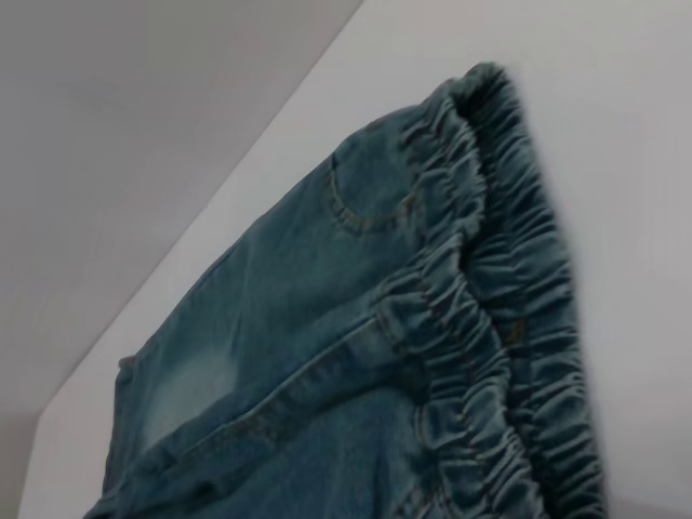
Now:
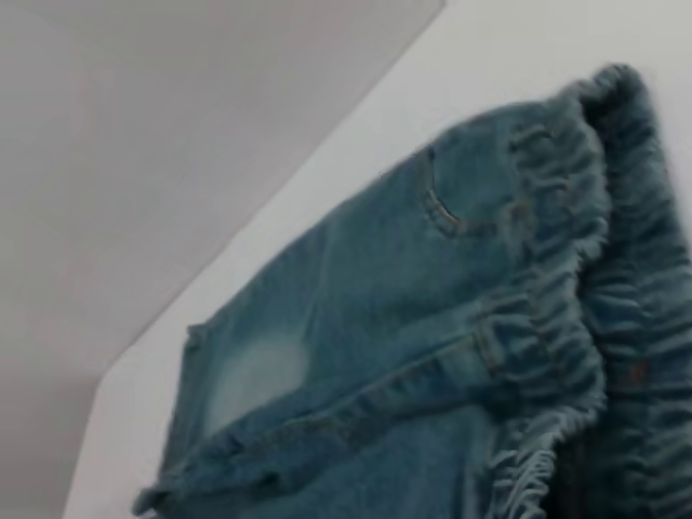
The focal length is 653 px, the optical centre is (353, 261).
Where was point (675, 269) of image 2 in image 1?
[543, 235]
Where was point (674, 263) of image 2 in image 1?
[542, 230]
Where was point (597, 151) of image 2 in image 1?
[470, 139]
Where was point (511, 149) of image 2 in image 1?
[401, 148]
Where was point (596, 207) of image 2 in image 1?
[472, 188]
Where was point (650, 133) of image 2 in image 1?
[517, 120]
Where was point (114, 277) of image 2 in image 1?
[39, 318]
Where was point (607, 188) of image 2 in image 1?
[480, 171]
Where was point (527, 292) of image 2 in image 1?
[417, 270]
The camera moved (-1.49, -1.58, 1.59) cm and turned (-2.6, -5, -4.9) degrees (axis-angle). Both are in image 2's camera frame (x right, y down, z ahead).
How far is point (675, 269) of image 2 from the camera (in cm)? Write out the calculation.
Match in image 1: (543, 235)
Lens distortion: small
Without the rotation = (543, 235) rotated by (2.6, 5, 4.9) degrees = (610, 223)
Parallax in x = 610 - 675 = -65 px
Pixels from centre = 610 - 353 = 257 px
Depth = (focal length × move right - pixels from centre × move ahead) / parallax = (653 × (-1.49) - 257 × 1.59) / (-65) = (-972.97 - 408.63) / (-65) = -1381.6 / (-65) = 21.3 cm
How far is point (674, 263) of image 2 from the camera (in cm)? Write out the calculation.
Match in image 1: (542, 230)
Lens distortion: small
Without the rotation = (542, 230) rotated by (2.6, 5, 4.9) degrees = (609, 218)
Parallax in x = 609 - 674 = -65 px
Pixels from centre = 609 - 353 = 256 px
Depth = (focal length × move right - pixels from centre × move ahead) / parallax = (653 × (-1.49) - 256 × 1.59) / (-65) = (-972.97 - 407.04) / (-65) = -1380.01 / (-65) = 21.2 cm
